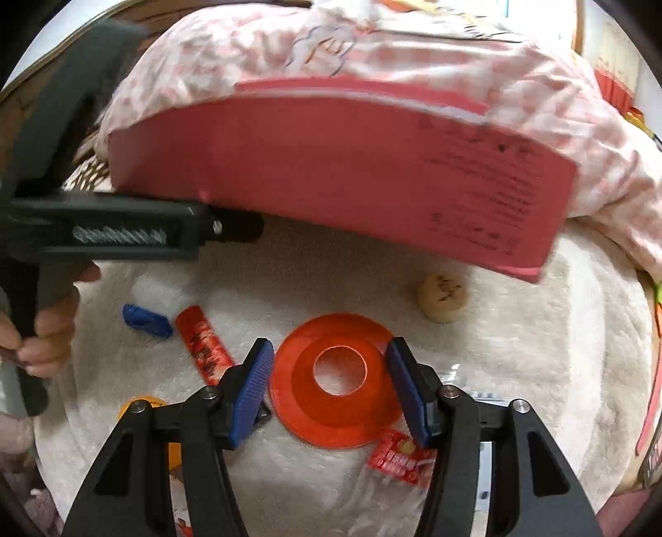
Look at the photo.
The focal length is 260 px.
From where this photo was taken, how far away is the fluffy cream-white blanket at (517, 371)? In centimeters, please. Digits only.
11

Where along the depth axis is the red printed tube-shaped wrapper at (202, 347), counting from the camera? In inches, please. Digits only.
5

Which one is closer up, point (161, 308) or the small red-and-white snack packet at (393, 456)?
small red-and-white snack packet at (393, 456)

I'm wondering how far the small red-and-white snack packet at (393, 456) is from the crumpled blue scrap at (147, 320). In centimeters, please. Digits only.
16

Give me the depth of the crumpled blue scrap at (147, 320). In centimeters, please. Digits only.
13

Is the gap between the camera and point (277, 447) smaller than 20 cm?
yes

